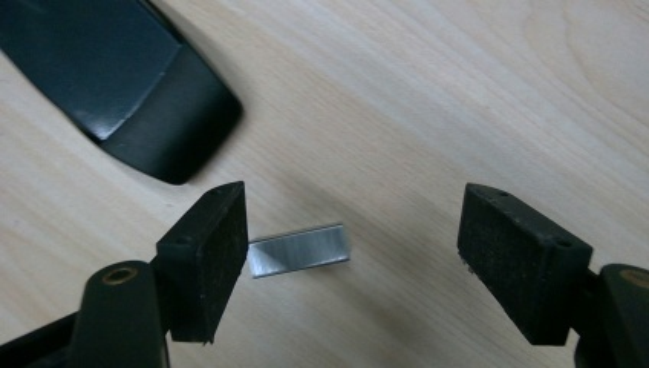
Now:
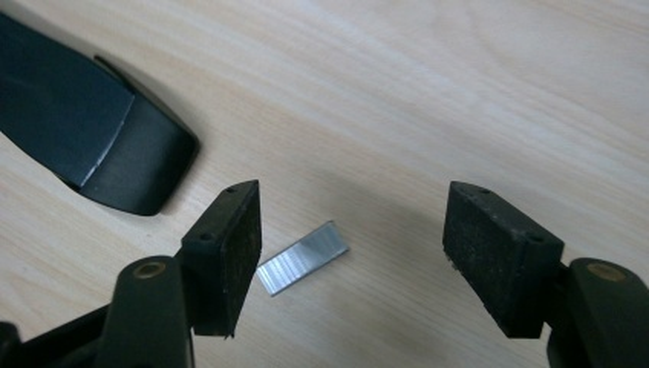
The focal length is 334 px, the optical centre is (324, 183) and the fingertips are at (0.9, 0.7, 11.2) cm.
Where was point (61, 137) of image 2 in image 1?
[87, 79]
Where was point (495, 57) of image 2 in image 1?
[583, 71]
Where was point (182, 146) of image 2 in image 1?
[224, 111]
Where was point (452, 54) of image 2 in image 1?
[538, 60]
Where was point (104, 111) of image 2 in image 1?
[143, 56]
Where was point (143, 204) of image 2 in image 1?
[170, 170]
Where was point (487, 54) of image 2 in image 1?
[576, 66]
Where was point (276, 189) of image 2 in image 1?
[323, 176]
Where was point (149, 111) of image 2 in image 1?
[193, 65]
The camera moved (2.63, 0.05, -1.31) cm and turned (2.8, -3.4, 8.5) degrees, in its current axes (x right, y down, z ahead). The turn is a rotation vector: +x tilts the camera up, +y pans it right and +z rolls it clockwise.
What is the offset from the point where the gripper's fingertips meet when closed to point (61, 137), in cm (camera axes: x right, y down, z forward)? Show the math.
Match in image 1: (87, 79)
Lens distortion: small
With the camera's turn undone = (87, 79) rotated by (-2.8, 3.4, -8.5) degrees = (107, 133)
Disparity in x = 107 - 61 = 46 px
Pixels from centre = 107 - 324 = -217 px
Depth = (focal length · move right - pixels from centre · move ahead) / disparity = (334 · 2.63 - (-217) · (-1.31)) / 46 = (878.42 - 284.27) / 46 = 594.15 / 46 = 12.9 cm
Right of the camera = (x - centre x) · depth / focal length = (61 - 324) · 12.9 / 334 = -10.2 cm
Down from the camera = (y - centre y) · depth / focal length = (137 - 183) · 12.9 / 334 = -1.8 cm
From the fingertips = (right, down, depth) - fingertips = (-10.2, -1.8, 12.9) - (0.9, 0.7, 11.2) = (-11.1, -2.5, 1.7) cm
Would closing now pinch that exact spot? no
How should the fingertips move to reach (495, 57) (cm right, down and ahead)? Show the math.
Match in image 1: (583, 71)
Lens distortion: small
With the camera's turn undone = (583, 71) rotated by (-2.8, 3.4, -8.5) degrees = (592, 45)
Disparity in x = 592 - 495 = 97 px
Pixels from centre = 592 - 324 = 268 px
Depth = (focal length · move right - pixels from centre · move ahead) / disparity = (334 · 2.63 - 268 · (-1.31)) / 97 = (878.42 - (-351.08)) / 97 = 1229.5 / 97 = 12.7 cm
Right of the camera = (x - centre x) · depth / focal length = (495 - 324) · 12.7 / 334 = 6.5 cm
Down from the camera = (y - centre y) · depth / focal length = (57 - 183) · 12.7 / 334 = -4.8 cm
From the fingertips = (right, down, depth) - fingertips = (6.5, -4.8, 12.7) - (0.9, 0.7, 11.2) = (5.6, -5.5, 1.5) cm
Would closing now pinch that exact spot? no
